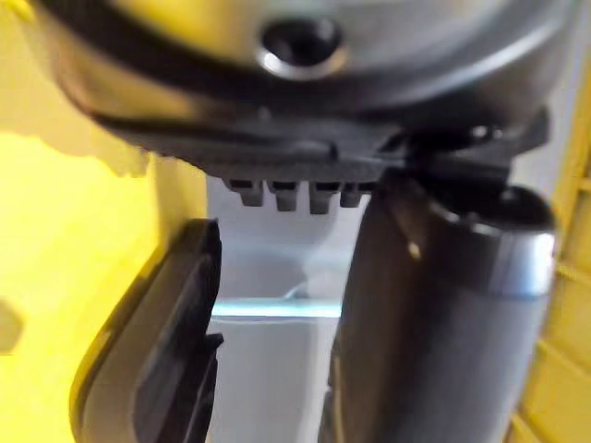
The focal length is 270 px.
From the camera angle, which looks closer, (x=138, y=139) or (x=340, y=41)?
(x=340, y=41)

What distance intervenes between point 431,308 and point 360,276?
0.023m

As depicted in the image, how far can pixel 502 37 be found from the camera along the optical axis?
4.4cm

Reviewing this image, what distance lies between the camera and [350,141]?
0.062 meters

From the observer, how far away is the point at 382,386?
0.060m

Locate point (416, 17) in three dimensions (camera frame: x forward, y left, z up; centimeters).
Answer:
(4.4, -1.7, 3.5)

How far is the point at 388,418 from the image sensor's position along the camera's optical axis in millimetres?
61

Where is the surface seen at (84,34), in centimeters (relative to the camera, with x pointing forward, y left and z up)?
(4.8, 4.0, 3.6)

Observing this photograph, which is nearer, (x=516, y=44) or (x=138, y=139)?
(x=516, y=44)

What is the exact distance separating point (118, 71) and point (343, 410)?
0.298 feet

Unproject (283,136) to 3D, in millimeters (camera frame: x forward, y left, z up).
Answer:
(62, 6, 23)

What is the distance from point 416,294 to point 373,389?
0.090ft

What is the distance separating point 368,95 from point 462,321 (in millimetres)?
44

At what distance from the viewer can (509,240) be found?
1.73 inches

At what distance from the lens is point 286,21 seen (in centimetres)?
4.7

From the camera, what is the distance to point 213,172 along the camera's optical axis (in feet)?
0.285

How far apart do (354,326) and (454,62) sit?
58 millimetres

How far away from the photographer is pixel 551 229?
0.047 m

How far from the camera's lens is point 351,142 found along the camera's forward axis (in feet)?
0.205

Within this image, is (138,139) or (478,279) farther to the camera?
(138,139)

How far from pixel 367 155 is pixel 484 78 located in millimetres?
25
